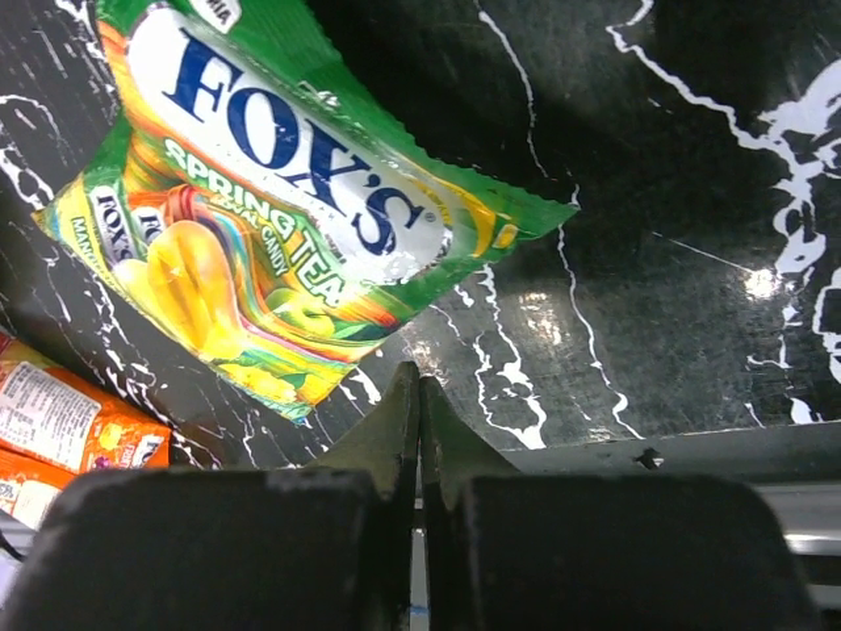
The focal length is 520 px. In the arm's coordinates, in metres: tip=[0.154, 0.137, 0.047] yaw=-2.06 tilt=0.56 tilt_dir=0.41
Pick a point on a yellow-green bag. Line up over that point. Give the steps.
Yellow-green bag: at (283, 210)
Spot straight below the gripper: (468, 327)
Error right in the image ≈ -0.044 m
Error up in the image ≈ 0.046 m
Image right, in the arm's axes = (cos(yaw), sin(yaw)) = (cos(-2.06), sin(-2.06)) = (-0.470, -0.883)
Image up, in the arm's axes = (-sin(yaw), cos(yaw)) = (0.883, -0.470)
Move = error right · image right + error up · image up = -0.044 · (-0.470, -0.883) + 0.046 · (0.883, -0.470) = (0.061, 0.017) m
Target = tip + move = (0.154, 0.137) + (0.061, 0.017) = (0.215, 0.154) m
Distance to move = √(0.061² + 0.017²) = 0.063 m
Lined up before moving (within 0.02 m)? 0.063 ≥ 0.02, so no
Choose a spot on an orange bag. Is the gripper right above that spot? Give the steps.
Orange bag: at (66, 427)
Spot straight below the gripper: (468, 327)
Error right in the image ≈ -0.235 m
Error up in the image ≈ -0.112 m
Image right, in the arm's axes = (cos(yaw), sin(yaw)) = (cos(-2.06), sin(-2.06)) = (-0.470, -0.883)
Image up, in the arm's axes = (-sin(yaw), cos(yaw)) = (0.883, -0.470)
Move = error right · image right + error up · image up = -0.235 · (-0.470, -0.883) + (-0.112) · (0.883, -0.470) = (0.012, 0.260) m
Target = tip + move = (0.154, 0.137) + (0.012, 0.260) = (0.166, 0.397) m
Distance to move = √(0.012² + 0.260²) = 0.260 m
Lined up (within 0.02 m)? 0.260 ≥ 0.02, so no
